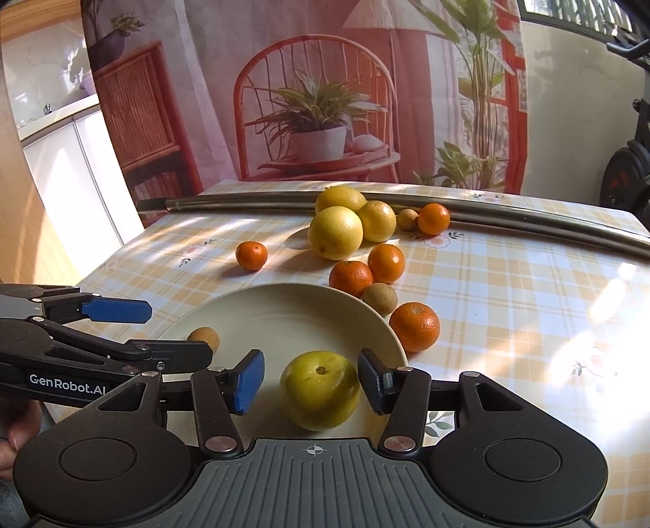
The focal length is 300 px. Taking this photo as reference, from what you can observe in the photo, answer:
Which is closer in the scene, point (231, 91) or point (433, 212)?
point (433, 212)

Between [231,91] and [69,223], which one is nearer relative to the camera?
[231,91]

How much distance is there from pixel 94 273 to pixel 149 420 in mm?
475

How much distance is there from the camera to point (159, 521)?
3.4 centimetres

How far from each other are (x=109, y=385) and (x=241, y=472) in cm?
8.4

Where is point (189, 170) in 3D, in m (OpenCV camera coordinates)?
(-0.299, -0.278, 0.667)

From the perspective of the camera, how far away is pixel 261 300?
25.1 centimetres

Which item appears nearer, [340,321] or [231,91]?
[340,321]

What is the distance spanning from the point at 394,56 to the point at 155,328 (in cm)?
75.8

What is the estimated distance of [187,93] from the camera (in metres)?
0.56

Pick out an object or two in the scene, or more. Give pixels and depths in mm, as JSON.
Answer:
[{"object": "yellow-green round fruit", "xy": [321, 390], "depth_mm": 126}]

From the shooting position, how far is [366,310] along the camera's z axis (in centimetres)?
21.2

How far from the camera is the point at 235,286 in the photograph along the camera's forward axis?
311mm

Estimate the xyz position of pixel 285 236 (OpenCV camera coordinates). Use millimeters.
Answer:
(-33, -60, 379)

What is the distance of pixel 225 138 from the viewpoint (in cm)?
64.7

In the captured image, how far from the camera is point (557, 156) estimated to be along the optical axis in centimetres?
89.3

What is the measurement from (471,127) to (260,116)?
22.82 inches

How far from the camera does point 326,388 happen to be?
0.13 metres
